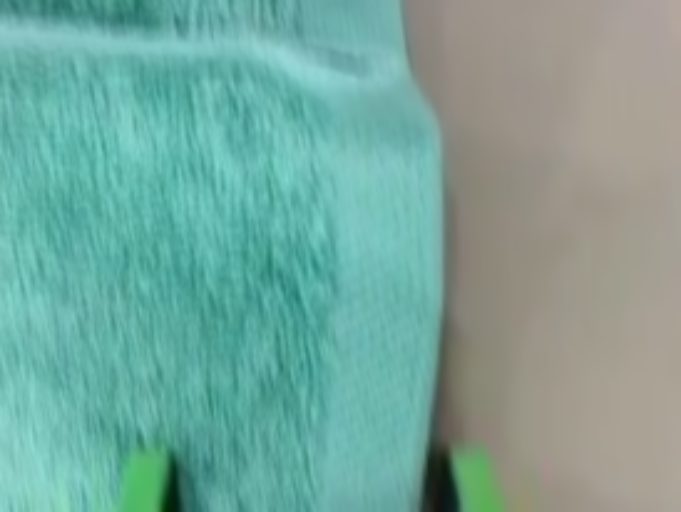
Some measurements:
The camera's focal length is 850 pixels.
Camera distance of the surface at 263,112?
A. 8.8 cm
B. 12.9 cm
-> B
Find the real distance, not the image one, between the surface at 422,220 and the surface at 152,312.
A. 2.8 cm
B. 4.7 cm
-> B
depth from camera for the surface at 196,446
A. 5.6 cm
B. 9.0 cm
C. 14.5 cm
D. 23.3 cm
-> C
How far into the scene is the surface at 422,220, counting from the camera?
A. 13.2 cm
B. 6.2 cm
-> A
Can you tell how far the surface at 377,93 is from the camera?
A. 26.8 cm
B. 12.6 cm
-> B
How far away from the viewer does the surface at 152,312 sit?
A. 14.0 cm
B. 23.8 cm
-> A
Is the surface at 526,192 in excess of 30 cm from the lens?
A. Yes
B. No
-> B
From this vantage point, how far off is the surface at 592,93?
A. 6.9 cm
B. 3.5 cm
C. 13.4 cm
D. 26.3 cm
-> C
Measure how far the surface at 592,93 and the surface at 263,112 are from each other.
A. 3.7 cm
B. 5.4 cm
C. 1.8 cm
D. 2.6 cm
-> B
